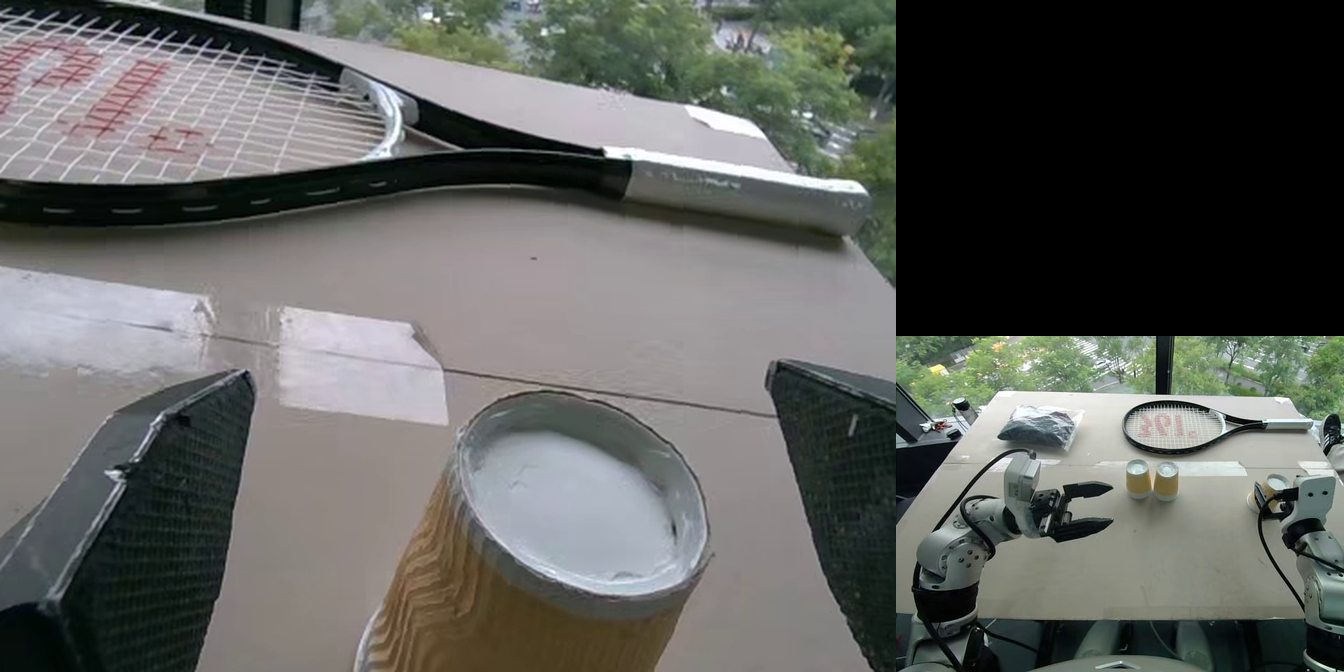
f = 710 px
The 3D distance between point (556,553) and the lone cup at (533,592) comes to 0.8 cm.
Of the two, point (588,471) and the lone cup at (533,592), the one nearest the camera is the lone cup at (533,592).
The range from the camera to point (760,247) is 42.1 cm.
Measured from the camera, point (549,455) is 14.5 cm away.
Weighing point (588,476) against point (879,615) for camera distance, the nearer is point (879,615).
